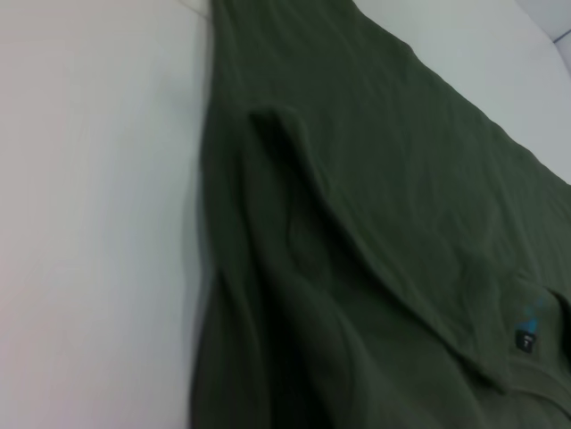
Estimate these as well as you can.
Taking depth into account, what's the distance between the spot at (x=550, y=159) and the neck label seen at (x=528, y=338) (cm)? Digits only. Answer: 35.0
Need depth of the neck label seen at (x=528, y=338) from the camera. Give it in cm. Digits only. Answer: 36.0
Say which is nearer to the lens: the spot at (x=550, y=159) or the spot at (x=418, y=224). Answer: spot at (x=418, y=224)
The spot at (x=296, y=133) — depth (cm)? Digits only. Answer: 27.1
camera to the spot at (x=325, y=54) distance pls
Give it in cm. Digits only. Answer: 36.3
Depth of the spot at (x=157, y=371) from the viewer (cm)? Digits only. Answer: 18.5
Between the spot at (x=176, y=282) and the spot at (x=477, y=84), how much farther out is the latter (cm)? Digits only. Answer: 37.8
